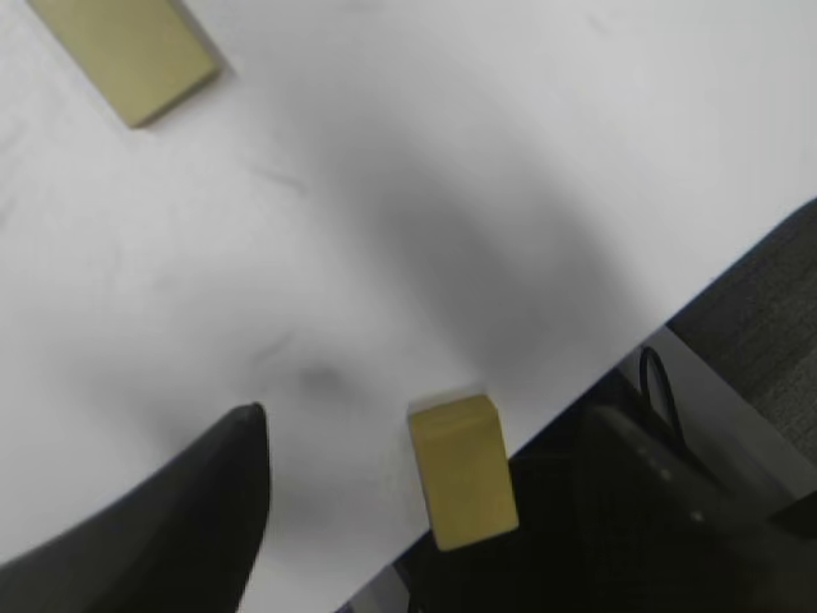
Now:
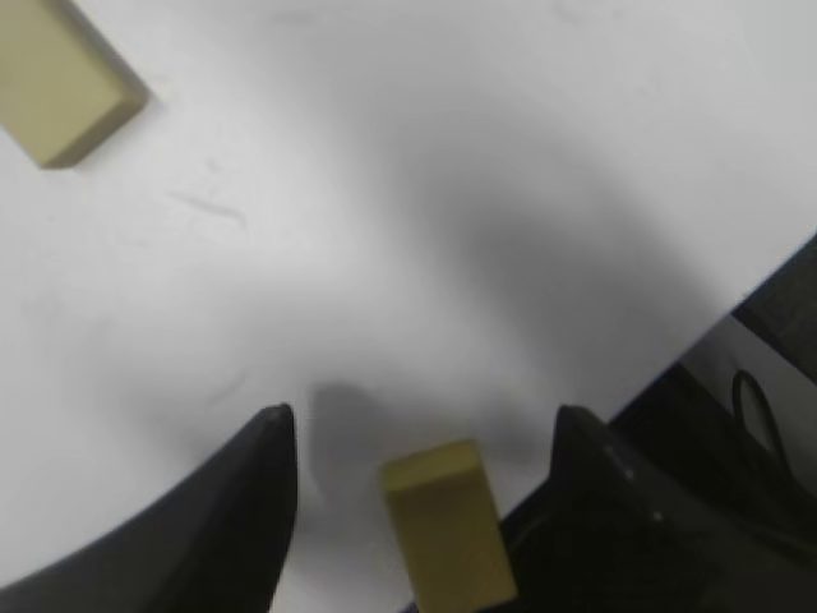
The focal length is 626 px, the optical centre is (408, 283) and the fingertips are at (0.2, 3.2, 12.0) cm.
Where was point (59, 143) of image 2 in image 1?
[150, 107]
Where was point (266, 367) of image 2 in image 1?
[312, 327]
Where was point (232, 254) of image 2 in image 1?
[290, 219]
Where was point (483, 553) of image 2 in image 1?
[494, 489]
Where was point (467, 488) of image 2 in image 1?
[485, 435]
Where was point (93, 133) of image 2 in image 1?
[179, 99]
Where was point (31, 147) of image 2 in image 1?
[120, 107]
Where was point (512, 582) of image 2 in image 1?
[515, 514]
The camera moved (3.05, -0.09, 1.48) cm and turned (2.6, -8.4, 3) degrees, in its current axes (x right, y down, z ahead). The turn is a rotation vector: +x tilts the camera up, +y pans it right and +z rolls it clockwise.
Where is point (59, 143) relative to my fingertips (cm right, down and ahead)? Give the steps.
Match in image 1: (150, 107)
Lens distortion: small
Corrected for the turn = (150, 107) rotated by (-2.6, 8.4, -3) degrees = (247, 155)
Shift in x = 247 - 59 = 188 px
Pixels from centre = 247 - 408 = -161 px
Depth = (focal length * move right - pixels from centre * move ahead) / shift = (626 * 3.05 - (-161) * 1.48) / 188 = (1909.3 - (-238.28)) / 188 = 2147.58 / 188 = 11.4 cm
Right of the camera = (x - centre x) * depth / focal length = (59 - 408) * 11.4 / 626 = -6.4 cm
Down from the camera = (y - centre y) * depth / focal length = (143 - 283) * 11.4 / 626 = -2.5 cm
From the fingertips = (right, down, depth) - fingertips = (-6.4, -2.5, 11.4) - (0.2, 3.2, 12.0) = (-6.6, -5.7, -0.6) cm
Would the fingertips close on that exact spot? no
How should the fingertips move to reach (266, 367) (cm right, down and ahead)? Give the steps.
Match in image 1: (312, 327)
Lens distortion: small
Corrected for the turn = (312, 327) rotated by (-2.6, 8.4, -3) degrees = (407, 358)
Shift in x = 407 - 266 = 141 px
Pixels from centre = 407 - 408 = -1 px
Depth = (focal length * move right - pixels from centre * move ahead) / shift = (626 * 3.05 - (-1) * 1.48) / 141 = (1909.3 - (-1.48)) / 141 = 1910.78 / 141 = 13.6 cm
Right of the camera = (x - centre x) * depth / focal length = (266 - 408) * 13.6 / 626 = -3.1 cm
Down from the camera = (y - centre y) * depth / focal length = (367 - 283) * 13.6 / 626 = 1.8 cm
From the fingertips = (right, down, depth) - fingertips = (-3.1, 1.8, 13.6) - (0.2, 3.2, 12.0) = (-3.3, -1.4, 1.6) cm
Would the fingertips close on that exact spot? no
